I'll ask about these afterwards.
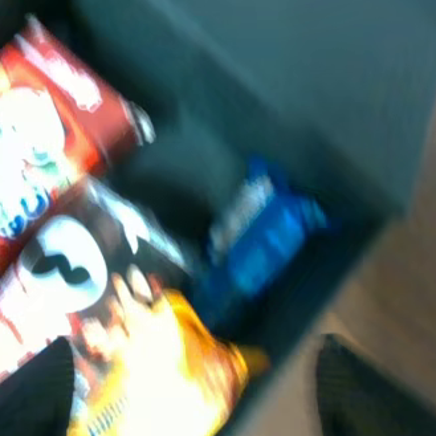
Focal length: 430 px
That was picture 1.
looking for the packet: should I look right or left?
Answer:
Left
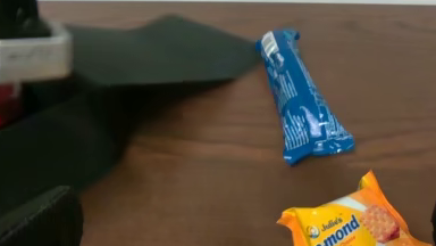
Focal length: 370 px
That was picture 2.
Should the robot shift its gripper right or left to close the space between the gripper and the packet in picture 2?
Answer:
Right
